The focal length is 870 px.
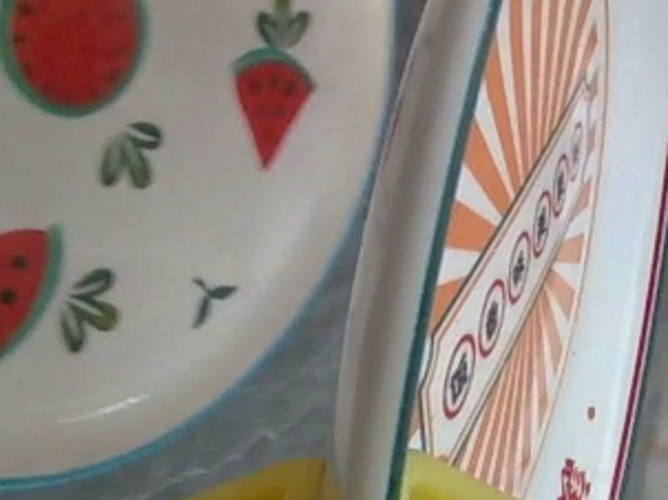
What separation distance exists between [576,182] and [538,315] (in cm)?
2.6

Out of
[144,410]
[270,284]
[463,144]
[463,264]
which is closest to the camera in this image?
[463,144]

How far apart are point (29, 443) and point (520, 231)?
0.453ft

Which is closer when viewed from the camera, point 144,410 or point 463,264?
point 463,264

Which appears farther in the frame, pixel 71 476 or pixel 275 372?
pixel 275 372

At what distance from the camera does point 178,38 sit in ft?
0.744

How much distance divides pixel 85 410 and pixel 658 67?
0.164 m

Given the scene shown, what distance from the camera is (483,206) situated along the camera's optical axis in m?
0.129

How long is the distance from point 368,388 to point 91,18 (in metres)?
0.167

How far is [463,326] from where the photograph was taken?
0.438 feet

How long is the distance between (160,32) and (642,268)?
0.436 ft

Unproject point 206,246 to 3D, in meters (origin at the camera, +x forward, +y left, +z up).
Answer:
(0.254, 0.037, 0.001)

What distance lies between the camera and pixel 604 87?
0.543 feet

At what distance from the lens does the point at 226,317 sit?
26.0 cm

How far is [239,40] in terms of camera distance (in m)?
0.244

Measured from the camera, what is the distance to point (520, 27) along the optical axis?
0.125 metres

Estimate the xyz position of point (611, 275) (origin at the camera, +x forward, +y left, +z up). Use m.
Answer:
(0.192, -0.062, -0.005)

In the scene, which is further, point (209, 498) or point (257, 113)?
point (257, 113)

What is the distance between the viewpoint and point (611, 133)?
0.575 feet

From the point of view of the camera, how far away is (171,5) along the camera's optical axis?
223 mm

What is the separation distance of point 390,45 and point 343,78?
0.025 m

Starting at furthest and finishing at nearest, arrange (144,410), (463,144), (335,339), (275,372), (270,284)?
(335,339), (275,372), (270,284), (144,410), (463,144)

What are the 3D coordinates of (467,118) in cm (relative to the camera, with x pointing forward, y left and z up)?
(6.3, -1.0, 1.0)
